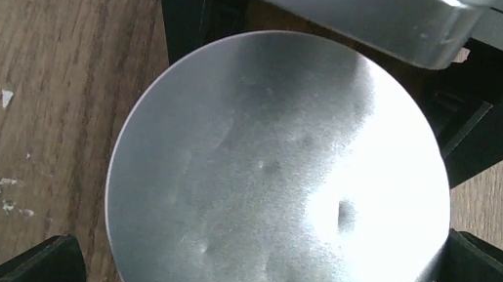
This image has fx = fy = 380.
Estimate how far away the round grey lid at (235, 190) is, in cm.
9.2
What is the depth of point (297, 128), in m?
0.096
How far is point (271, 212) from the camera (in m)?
0.090
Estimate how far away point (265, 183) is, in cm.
9.2
